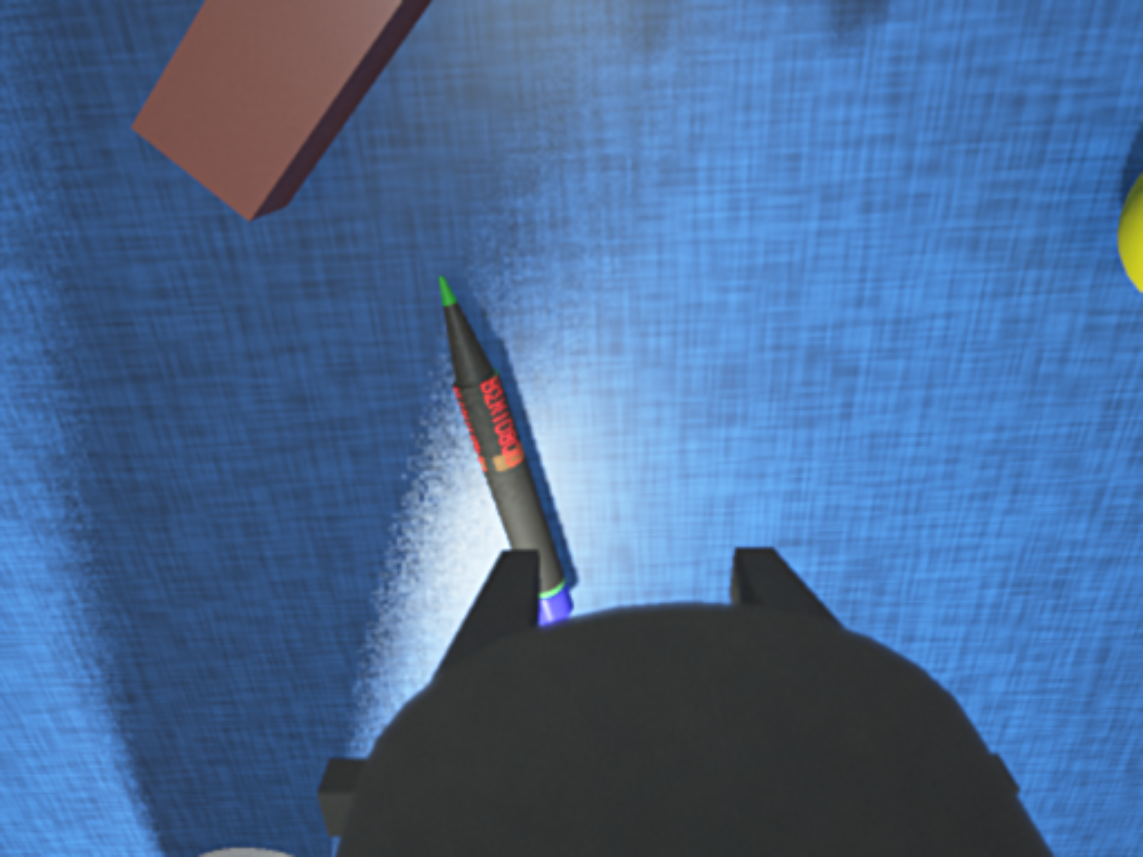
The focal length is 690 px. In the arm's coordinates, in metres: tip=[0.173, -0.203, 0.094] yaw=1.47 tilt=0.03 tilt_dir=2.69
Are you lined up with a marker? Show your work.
Marker: at (503, 456)
Spot straight below the gripper: (606, 363)
Offset right in the image ≈ -0.036 m
Offset up in the image ≈ -0.026 m
Image right, in the arm's axes = (cos(yaw), sin(yaw)) = (cos(1.47), sin(1.47)) = (0.101, 0.995)
Image up, in the arm's axes = (-sin(yaw), cos(yaw)) = (-0.995, 0.101)
Move = offset right × image right + offset up × image up = -0.036 × (0.101, 0.995) + (-0.026) × (-0.995, 0.101) = (0.022, -0.038) m
Target = tip + move = (0.173, -0.203) + (0.022, -0.038) = (0.195, -0.241) m
Distance to move = √(0.022² + (-0.038)²) = 0.044 m
Lined up (within 0.02 m)? 0.044 ≥ 0.02, so no
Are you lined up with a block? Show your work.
Block: at (269, 90)
Spot straight below the gripper: (606, 363)
Offset right in the image ≈ -0.086 m
Offset up in the image ≈ 0.085 m
Image right, in the arm's axes = (cos(yaw), sin(yaw)) = (cos(1.47), sin(1.47)) = (0.101, 0.995)
Image up, in the arm's axes = (-sin(yaw), cos(yaw)) = (-0.995, 0.101)
Move = offset right × image right + offset up × image up = -0.086 × (0.101, 0.995) + 0.085 × (-0.995, 0.101) = (-0.093, -0.077) m
Target = tip + move = (0.173, -0.203) + (-0.093, -0.077) = (0.080, -0.280) m
Distance to move = √((-0.093)² + (-0.077)²) = 0.121 m
Lined up (within 0.02 m)? 0.121 ≥ 0.02, so no
